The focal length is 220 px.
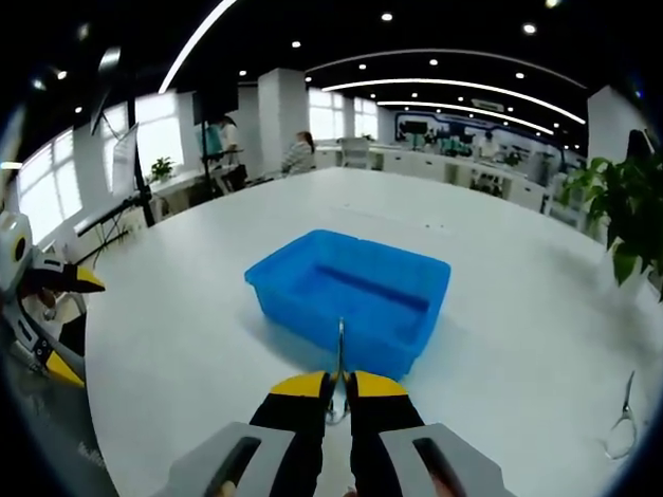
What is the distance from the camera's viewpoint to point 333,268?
0.918 ft

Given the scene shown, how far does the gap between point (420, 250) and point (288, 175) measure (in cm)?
191.4

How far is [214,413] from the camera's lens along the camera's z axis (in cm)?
11.9

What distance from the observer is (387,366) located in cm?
14.0

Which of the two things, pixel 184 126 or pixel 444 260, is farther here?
pixel 184 126

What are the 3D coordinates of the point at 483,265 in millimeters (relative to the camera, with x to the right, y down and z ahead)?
(234, 23, 287)

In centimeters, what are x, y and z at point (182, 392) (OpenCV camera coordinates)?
(-13.1, 12.1, 13.1)

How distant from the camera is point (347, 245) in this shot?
0.26m

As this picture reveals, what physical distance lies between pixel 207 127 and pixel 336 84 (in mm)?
4545

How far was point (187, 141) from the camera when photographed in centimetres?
332.0

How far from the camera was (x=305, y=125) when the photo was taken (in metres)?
4.01

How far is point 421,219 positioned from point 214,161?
2.19 meters

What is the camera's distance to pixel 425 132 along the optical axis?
4451 mm

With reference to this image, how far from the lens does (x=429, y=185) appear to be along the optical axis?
76.8cm

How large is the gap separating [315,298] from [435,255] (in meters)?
0.20

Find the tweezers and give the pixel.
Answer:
(341, 349)

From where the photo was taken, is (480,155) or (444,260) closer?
(444,260)

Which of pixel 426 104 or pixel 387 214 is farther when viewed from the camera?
pixel 426 104
